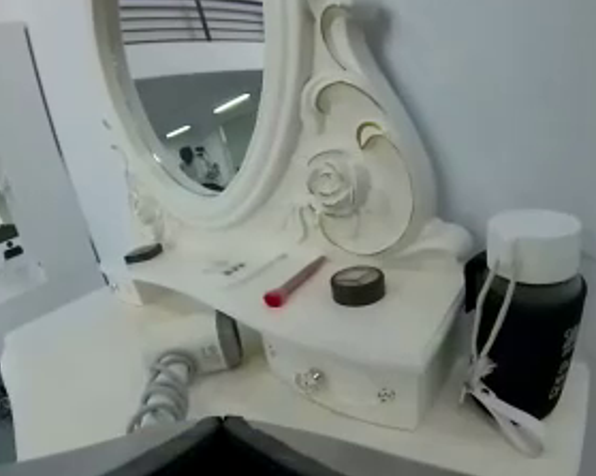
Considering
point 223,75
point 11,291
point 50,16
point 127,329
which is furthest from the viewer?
point 11,291

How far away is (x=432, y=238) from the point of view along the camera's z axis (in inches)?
11.74

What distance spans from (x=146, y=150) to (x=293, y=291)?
46.0cm

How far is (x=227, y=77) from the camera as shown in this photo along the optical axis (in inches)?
16.78

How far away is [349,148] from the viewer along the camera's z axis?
1.044ft

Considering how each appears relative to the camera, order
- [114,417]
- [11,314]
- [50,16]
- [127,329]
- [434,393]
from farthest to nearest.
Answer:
[11,314]
[50,16]
[127,329]
[114,417]
[434,393]

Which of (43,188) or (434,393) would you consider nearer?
(434,393)

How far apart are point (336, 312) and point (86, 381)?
37.5 cm

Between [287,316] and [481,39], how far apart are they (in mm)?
297

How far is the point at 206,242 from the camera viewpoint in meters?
0.55

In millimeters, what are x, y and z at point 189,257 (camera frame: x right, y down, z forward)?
(-189, 33, 539)

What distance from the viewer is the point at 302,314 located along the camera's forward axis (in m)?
0.28

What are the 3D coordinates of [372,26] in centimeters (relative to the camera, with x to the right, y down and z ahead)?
(8.0, -20.7, 29.6)

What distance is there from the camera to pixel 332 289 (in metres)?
0.30

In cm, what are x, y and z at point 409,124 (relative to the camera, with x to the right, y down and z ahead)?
(10.3, -10.3, 29.2)

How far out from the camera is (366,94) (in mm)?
286

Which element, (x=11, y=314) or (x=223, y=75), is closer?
(x=223, y=75)

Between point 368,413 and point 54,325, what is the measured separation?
0.70m

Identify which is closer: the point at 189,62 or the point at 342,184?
the point at 342,184

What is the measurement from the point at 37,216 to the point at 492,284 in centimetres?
144.0

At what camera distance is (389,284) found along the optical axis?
0.30m

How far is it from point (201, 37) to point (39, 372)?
1.997 ft

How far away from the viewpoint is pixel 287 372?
308mm
